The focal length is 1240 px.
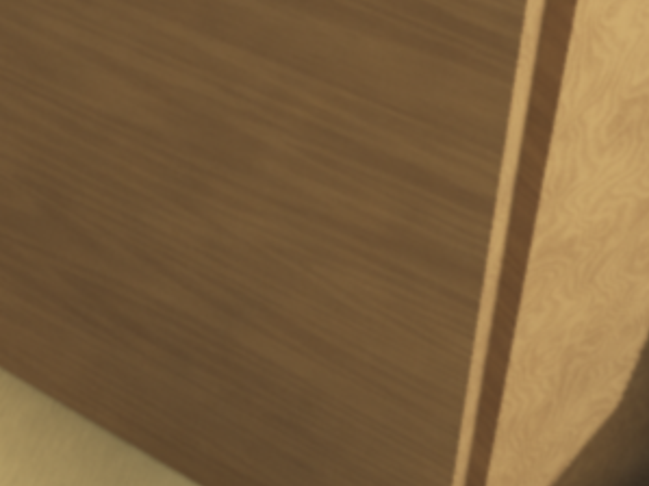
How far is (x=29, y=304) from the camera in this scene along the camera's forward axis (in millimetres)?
545

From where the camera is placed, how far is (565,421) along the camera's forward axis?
45.9 centimetres

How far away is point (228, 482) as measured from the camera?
0.547 m

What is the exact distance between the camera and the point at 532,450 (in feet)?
1.505

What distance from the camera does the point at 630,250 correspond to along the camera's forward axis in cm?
39.8

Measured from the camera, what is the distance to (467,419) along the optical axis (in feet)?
1.390
